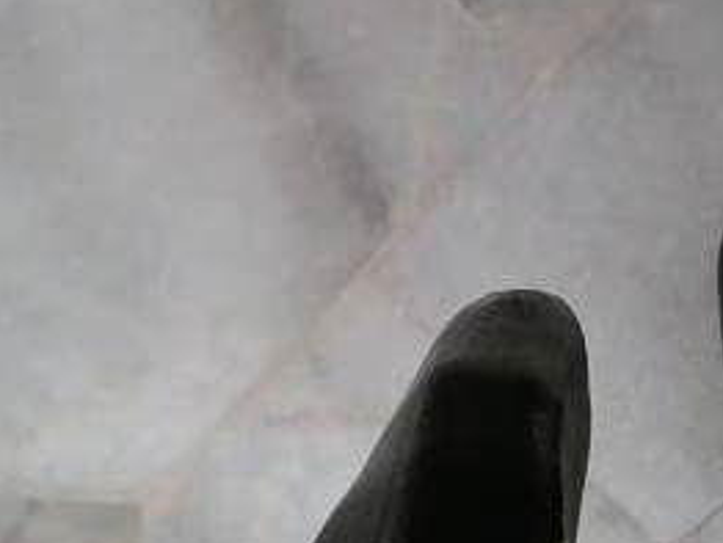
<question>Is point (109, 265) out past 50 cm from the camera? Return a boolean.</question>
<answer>true</answer>
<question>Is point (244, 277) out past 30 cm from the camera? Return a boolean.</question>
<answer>true</answer>
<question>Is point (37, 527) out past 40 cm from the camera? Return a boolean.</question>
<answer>true</answer>
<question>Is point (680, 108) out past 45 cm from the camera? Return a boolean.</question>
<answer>true</answer>
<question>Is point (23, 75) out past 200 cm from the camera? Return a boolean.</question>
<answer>false</answer>
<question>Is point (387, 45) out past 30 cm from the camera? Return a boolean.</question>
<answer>true</answer>
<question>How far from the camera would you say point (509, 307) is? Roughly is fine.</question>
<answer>approx. 10 cm</answer>
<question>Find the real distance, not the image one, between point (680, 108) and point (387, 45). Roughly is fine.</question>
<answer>approx. 18 cm</answer>
